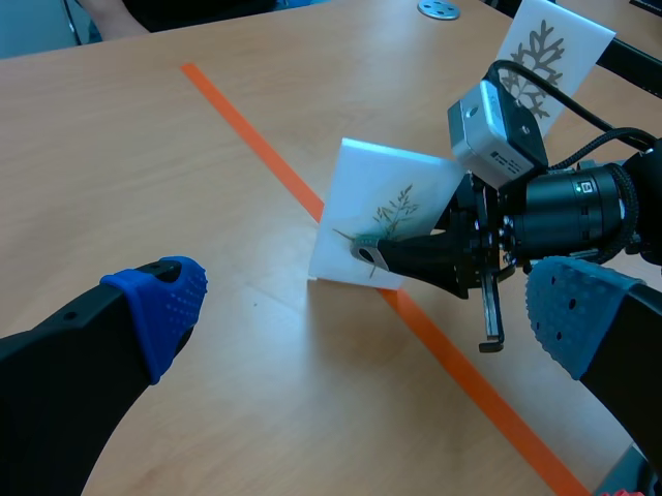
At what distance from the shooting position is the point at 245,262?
0.342 metres

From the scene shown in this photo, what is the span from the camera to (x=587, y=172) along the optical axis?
218 mm

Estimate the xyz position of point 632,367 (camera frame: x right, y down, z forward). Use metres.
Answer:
(0.060, 0.022, 0.081)

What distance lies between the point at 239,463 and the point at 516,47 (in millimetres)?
464

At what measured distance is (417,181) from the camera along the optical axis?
0.241 m

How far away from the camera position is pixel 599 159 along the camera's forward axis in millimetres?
500

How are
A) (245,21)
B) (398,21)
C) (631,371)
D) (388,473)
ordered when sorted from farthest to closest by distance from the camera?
(398,21) > (245,21) > (388,473) > (631,371)

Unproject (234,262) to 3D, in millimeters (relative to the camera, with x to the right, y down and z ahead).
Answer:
(-84, 6, 341)

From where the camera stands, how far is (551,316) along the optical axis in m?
0.103

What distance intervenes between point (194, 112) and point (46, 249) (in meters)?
0.219

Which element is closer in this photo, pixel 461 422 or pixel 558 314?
pixel 558 314

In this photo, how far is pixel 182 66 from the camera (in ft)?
1.673

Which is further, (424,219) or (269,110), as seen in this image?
(269,110)

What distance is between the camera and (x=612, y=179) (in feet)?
0.692

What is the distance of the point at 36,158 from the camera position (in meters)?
0.385

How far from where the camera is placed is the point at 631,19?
80.0 centimetres

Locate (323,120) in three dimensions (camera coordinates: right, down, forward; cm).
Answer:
(-1.4, -16.0, 47.8)

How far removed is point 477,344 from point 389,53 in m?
0.465

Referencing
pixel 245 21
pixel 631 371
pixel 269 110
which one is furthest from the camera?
pixel 245 21

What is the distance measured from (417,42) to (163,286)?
2.160ft

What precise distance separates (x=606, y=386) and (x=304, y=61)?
0.561 m

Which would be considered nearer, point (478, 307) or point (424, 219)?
point (424, 219)

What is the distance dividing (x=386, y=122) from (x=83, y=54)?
385mm
